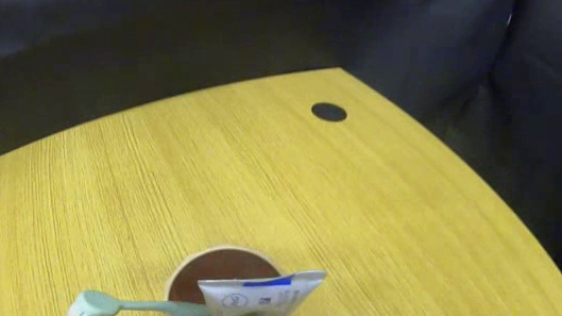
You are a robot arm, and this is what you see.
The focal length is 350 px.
The camera's distance to the spot at <155, 202> comes out to 9.7 inches.
From the look of it, the spot at <58, 33> is 9.9 inches from the camera.
Behind the spot at <403, 312>, at a greater camera distance, sits the spot at <408, 238>, by 2.2 inches.
In this image, the depth of the spot at <33, 43> is roughly 9.5 inches.
Looking through the camera, the spot at <19, 83> is about 10.0 inches away.
The distance separating the spot at <408, 238> and the spot at <33, 43> is roughly 15.1 inches.
Measured from the camera, the spot at <259, 240> is 9.0 inches away.
